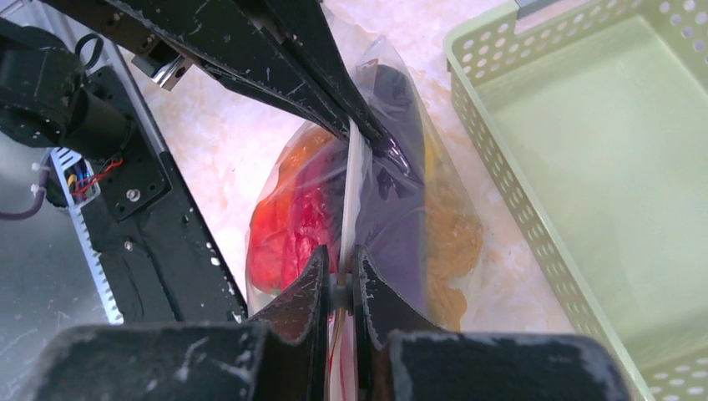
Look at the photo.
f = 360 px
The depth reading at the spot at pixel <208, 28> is 99 millimeters.
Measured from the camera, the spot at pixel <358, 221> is 150 millimeters away.
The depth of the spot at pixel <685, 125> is 302 millimeters.
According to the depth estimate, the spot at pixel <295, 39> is 120 millimeters from the camera.
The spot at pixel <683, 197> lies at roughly 289 millimeters from the camera.
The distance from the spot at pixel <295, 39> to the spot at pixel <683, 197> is 337 millimeters.
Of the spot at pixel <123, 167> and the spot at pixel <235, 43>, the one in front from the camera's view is the spot at pixel <235, 43>.
